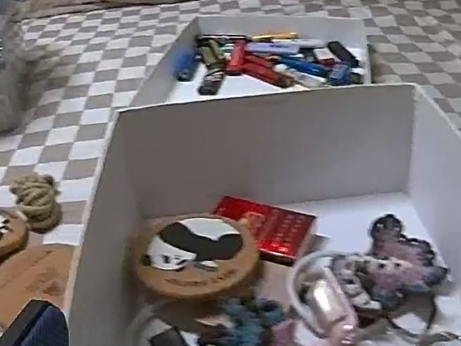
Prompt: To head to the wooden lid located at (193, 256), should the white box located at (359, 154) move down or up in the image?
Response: Down.

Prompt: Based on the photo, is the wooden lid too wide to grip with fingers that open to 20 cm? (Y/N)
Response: N.

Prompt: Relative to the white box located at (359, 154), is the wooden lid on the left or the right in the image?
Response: Left.

